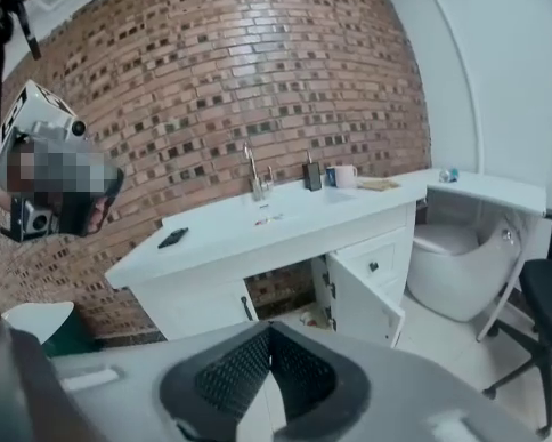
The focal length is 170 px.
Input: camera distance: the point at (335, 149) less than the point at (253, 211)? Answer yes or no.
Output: No.
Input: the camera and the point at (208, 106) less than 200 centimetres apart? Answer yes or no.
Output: Yes.
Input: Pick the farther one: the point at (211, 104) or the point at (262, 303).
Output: The point at (262, 303).
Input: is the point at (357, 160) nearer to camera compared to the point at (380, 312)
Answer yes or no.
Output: No.
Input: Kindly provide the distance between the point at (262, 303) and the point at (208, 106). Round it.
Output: Roughly 106 centimetres.
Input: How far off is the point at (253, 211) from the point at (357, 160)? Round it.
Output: Roughly 68 centimetres.
